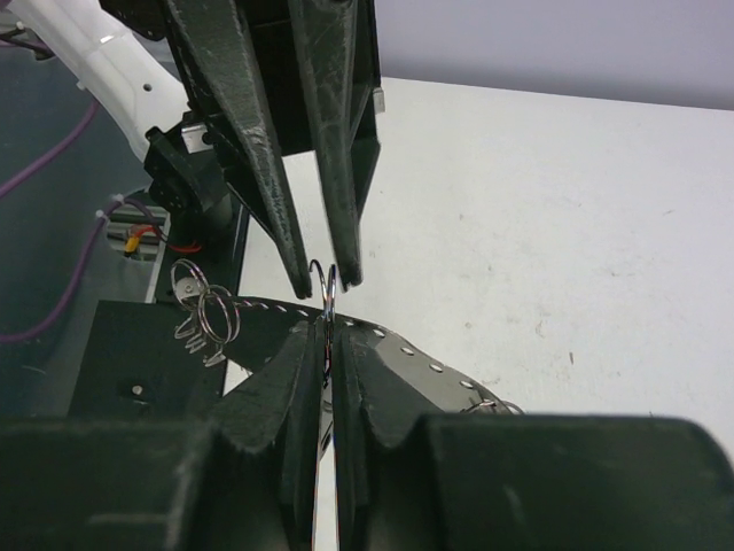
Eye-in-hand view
In the actual world, the spot at pixel (602,57) is how far from the spot at pixel (492,178)? No need to be exact.
~0.25 metres
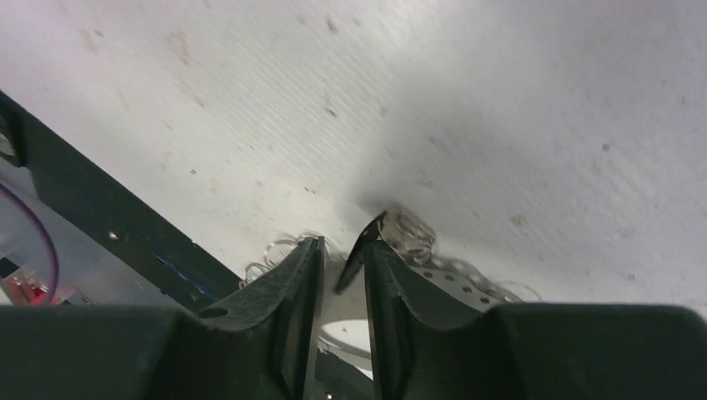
In the actual world, the spot at pixel (596,224) is how far from the spot at pixel (538,125)? No need to be exact.
~0.04 metres
